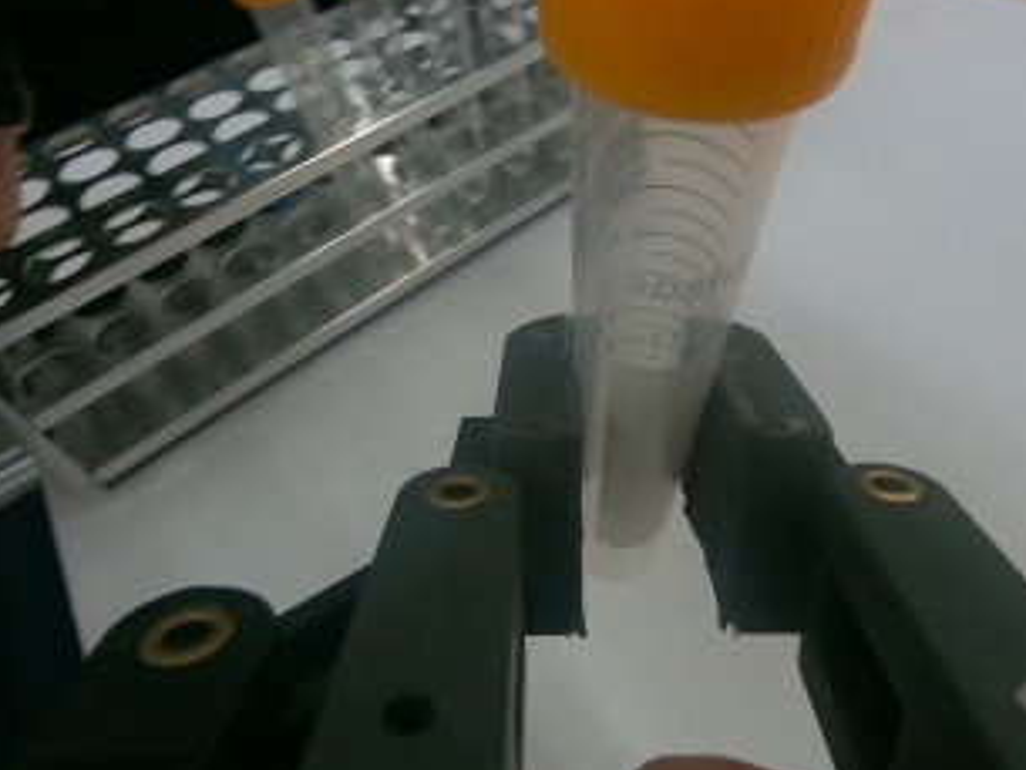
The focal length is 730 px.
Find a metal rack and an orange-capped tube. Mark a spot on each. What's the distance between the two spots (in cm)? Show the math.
Metal rack: at (324, 230), depth ≈ 25.3 cm
Orange-capped tube: at (691, 52), depth ≈ 4.3 cm
Offset across the image ≈ 10.0 cm
Depth offset = 25.3 - 4.3 = 21.0 cm
Straight-line distance = √(offset across the image² + depth offset²) = √(10.0² + 21.0²) = 23.3 cm
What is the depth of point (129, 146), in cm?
24.8
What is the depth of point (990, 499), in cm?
20.3
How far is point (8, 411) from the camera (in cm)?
20.6
